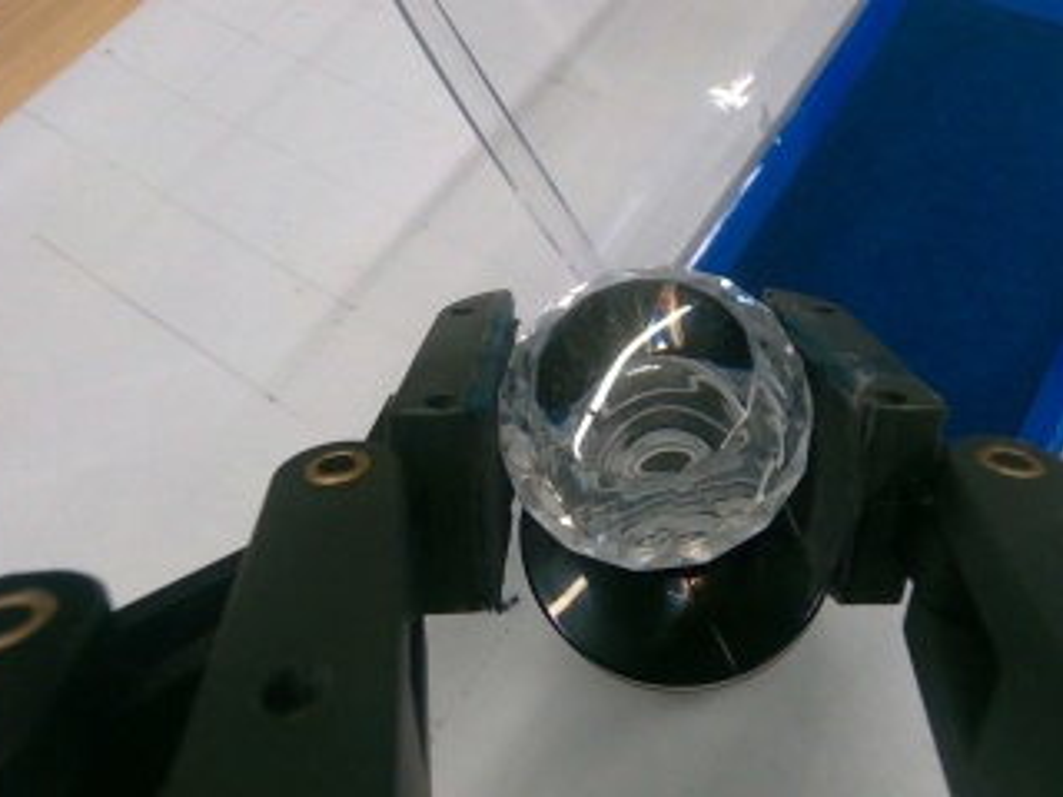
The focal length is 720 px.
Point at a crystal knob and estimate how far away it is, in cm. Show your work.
Position in the image: (652, 400)
Endpoints: (644, 274), (667, 566)
Apparent span = √((667 − 644)² + (566 − 274)²) = 293 px
Real span ≈ 4.1 cm
Distance = focal length × real span ÷ apparent span = 720 × 4.1 ÷ 293 = 10.1 cm
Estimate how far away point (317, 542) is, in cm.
6.6
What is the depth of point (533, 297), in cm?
18.0
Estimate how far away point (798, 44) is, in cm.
20.4
